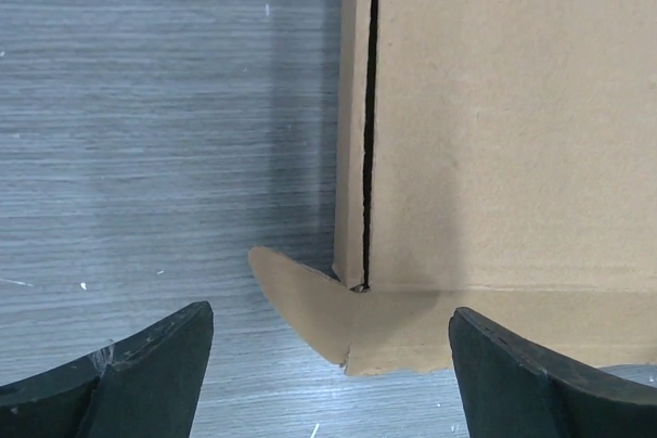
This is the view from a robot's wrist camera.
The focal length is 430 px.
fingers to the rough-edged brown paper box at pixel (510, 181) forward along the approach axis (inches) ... 1.5
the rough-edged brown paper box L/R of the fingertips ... right
